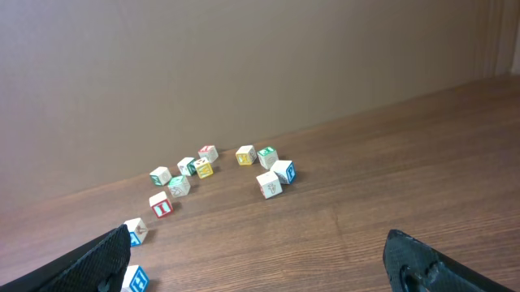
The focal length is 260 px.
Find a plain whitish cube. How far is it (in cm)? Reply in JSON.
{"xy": [268, 179], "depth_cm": 42.2}
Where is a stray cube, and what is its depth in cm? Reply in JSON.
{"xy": [136, 226], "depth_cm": 41.5}
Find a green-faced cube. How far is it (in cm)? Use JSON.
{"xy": [268, 155], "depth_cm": 50.0}
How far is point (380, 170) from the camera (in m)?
0.407
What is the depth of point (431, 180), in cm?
35.8
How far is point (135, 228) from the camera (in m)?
0.412
